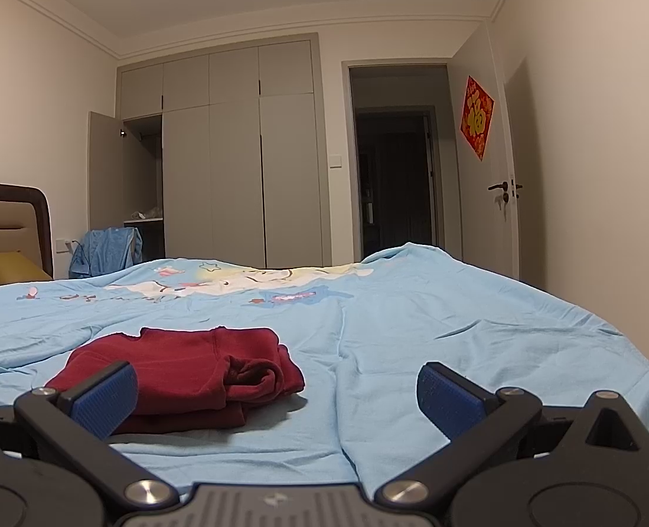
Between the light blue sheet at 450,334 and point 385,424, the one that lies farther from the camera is the light blue sheet at 450,334.
